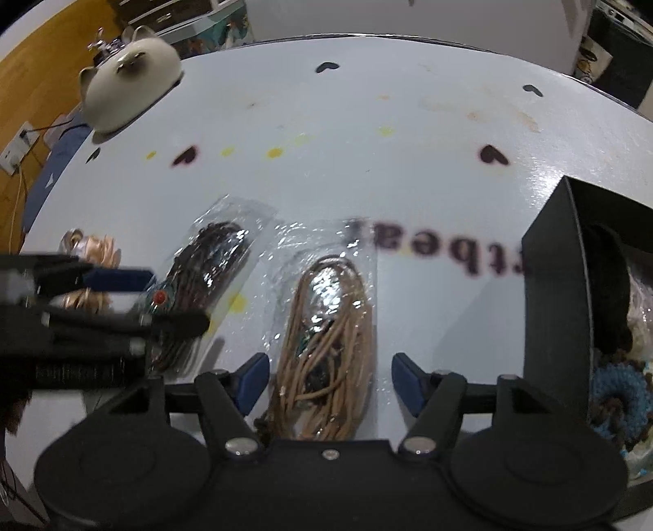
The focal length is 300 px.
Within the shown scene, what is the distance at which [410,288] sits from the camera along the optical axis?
184 mm

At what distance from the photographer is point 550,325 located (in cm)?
13.1

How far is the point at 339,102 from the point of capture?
0.27m

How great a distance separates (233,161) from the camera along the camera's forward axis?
250mm

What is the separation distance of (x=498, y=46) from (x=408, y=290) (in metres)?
1.03

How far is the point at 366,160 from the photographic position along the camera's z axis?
0.753ft

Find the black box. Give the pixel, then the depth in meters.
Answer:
(555,294), 0.130 meters

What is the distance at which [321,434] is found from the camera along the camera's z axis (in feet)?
0.44

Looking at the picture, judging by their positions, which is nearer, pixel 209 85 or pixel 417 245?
pixel 417 245

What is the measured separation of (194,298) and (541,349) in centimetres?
21.6

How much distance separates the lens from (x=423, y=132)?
0.776 feet

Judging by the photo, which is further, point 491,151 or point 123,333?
point 491,151

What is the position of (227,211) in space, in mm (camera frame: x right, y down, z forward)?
(-84, -57, 227)

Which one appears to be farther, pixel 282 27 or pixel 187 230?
pixel 282 27

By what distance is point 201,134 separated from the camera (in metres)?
0.28

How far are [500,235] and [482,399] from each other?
14.8 cm

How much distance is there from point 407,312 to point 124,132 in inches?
17.57

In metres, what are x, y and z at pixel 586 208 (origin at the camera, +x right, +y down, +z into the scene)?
(0.156, -0.047, 0.134)
